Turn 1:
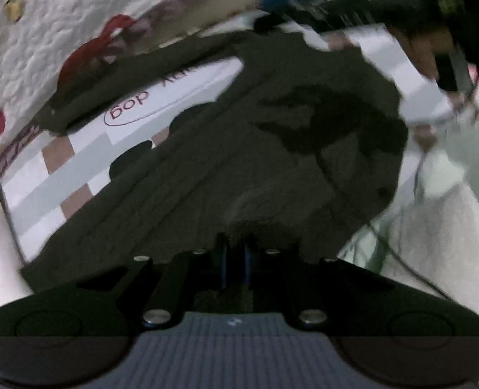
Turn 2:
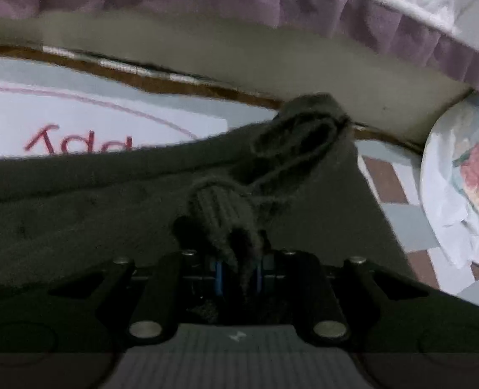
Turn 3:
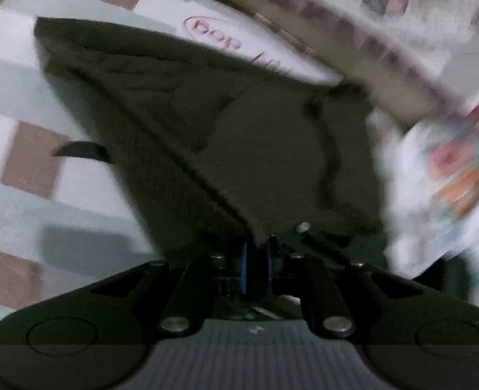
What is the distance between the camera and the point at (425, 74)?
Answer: 44.8 centimeters
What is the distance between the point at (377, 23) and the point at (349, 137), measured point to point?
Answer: 22.2 centimeters
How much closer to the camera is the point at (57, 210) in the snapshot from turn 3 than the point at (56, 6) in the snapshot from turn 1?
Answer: 4.5 centimeters
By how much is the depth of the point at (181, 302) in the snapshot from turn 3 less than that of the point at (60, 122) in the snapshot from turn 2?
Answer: 11.4 centimeters
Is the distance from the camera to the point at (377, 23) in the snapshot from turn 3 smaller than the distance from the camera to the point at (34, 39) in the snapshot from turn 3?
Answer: no
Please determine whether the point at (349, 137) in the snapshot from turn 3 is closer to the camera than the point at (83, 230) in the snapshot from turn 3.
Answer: no
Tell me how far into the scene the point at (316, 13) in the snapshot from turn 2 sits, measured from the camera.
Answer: 24.0 centimeters
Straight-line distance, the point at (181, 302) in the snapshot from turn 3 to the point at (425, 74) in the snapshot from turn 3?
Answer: 61.7 centimeters
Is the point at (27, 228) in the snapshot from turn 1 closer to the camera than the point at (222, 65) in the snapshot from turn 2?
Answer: no
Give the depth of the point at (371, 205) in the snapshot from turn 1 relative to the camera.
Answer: 42.4 centimeters
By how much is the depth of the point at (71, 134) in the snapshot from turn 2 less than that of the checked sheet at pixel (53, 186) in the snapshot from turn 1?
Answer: 23.7 centimeters
